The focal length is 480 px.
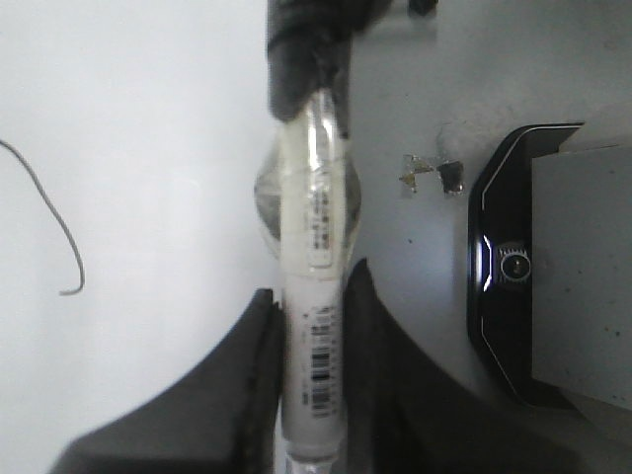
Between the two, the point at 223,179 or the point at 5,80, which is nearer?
the point at 5,80

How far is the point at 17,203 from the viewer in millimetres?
273

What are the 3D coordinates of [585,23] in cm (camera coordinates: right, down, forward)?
(55.1, -39.4, 100.3)

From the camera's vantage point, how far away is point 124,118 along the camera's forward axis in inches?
12.37

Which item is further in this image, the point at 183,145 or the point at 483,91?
the point at 483,91

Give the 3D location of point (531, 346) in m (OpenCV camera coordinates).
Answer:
(0.371, 0.226, 0.843)

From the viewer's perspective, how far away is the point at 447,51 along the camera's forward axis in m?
1.052

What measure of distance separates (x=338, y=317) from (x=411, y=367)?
0.099ft

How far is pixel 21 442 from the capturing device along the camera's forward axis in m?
0.273

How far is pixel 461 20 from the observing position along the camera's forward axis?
1052mm

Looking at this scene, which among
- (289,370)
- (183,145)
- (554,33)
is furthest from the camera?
(554,33)

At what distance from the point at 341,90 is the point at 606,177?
63.3 cm

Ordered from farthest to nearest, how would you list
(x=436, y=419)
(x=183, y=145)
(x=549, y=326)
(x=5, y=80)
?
(x=549, y=326)
(x=183, y=145)
(x=5, y=80)
(x=436, y=419)

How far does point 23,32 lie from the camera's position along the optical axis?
277 millimetres

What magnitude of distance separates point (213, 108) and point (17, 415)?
0.229 m

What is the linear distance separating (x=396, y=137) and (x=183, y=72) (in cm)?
77.0

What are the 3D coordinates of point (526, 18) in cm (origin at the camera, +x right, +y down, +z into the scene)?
(44.0, -41.2, 102.3)

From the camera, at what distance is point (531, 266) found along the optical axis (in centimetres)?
84.1

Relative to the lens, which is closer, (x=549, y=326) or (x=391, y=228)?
(x=549, y=326)

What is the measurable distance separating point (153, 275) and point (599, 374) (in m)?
0.581

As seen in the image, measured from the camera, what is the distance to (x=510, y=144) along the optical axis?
92.8 cm

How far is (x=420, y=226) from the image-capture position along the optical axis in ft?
3.404

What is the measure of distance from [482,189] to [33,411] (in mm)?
856
